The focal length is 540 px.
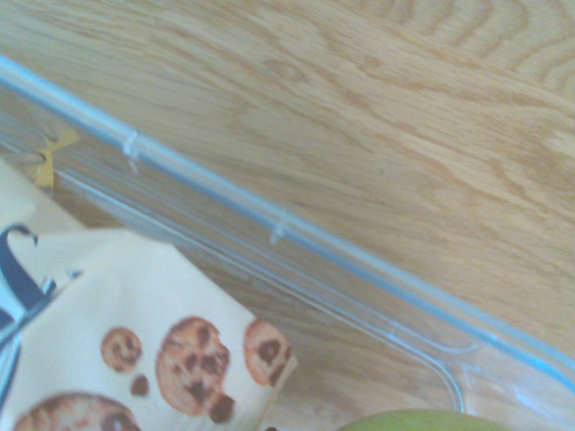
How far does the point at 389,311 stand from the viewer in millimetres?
325

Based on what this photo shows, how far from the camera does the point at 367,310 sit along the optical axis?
0.32 metres
